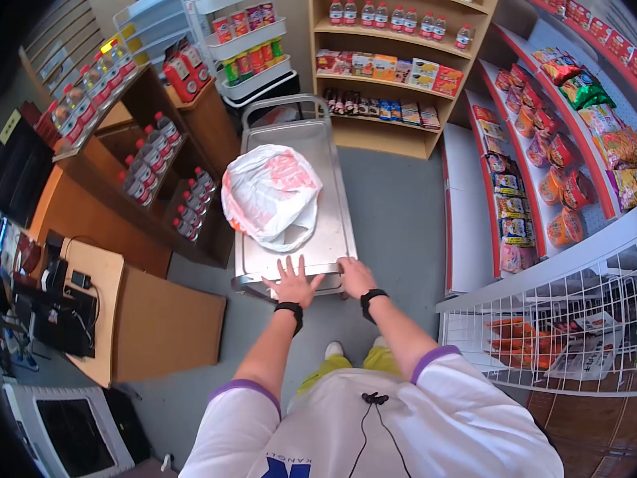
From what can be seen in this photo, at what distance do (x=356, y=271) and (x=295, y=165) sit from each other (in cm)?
55.4

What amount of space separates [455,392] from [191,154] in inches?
54.05

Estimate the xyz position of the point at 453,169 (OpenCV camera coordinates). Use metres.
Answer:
(1.023, -0.541, 1.615)

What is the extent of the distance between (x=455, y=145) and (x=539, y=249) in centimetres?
130.7

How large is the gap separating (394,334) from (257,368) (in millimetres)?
232

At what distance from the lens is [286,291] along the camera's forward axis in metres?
0.562

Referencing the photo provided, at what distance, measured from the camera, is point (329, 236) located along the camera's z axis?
2.775 feet

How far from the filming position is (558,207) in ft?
1.979

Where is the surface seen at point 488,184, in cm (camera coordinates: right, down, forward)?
(94.7, -31.7, 110.8)

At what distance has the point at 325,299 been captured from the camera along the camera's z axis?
164.6 centimetres

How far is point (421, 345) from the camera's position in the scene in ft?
1.127

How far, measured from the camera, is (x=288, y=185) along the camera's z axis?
0.904m

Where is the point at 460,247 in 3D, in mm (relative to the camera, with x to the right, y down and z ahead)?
(888, 51, 1346)

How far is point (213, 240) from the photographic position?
139.6 centimetres

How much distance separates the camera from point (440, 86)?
1.200m

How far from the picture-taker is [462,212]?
141.7 cm
